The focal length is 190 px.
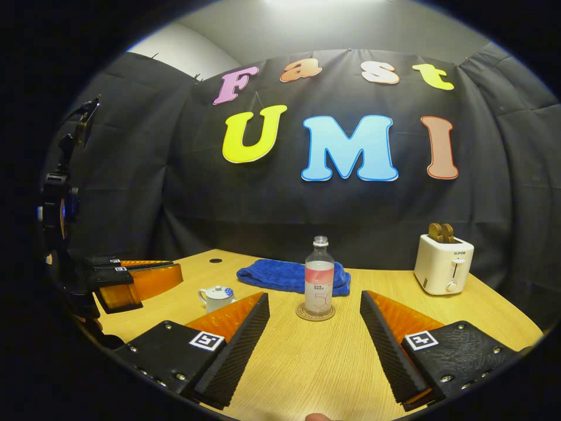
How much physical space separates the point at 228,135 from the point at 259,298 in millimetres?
909

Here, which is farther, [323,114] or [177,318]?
[323,114]

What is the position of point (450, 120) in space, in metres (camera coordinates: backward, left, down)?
(-0.468, -0.710, -0.471)

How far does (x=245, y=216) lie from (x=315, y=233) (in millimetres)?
319

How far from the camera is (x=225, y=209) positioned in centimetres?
85.0

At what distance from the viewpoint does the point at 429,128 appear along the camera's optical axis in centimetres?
51.6

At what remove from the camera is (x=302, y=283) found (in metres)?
0.466

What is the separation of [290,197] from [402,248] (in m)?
0.488

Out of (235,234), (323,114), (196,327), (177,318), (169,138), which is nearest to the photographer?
(196,327)

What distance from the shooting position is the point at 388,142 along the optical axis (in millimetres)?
590

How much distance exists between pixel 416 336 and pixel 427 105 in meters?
0.955

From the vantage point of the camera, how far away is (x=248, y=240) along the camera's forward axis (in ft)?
2.669

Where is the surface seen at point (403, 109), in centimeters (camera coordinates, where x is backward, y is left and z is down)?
(-56.1, -49.6, -50.5)

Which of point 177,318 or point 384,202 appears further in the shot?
point 384,202

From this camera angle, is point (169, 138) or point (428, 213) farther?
point (169, 138)

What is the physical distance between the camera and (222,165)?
2.817 feet

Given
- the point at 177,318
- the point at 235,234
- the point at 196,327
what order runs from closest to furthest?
the point at 196,327 < the point at 177,318 < the point at 235,234

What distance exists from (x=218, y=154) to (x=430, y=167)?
0.949 meters

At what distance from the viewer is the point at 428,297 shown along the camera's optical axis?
1.051 ft

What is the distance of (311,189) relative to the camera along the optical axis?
0.702m

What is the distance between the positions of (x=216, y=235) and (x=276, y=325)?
0.647 meters

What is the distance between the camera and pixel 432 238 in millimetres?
420

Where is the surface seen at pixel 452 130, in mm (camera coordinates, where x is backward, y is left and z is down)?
(-467, -701, -407)
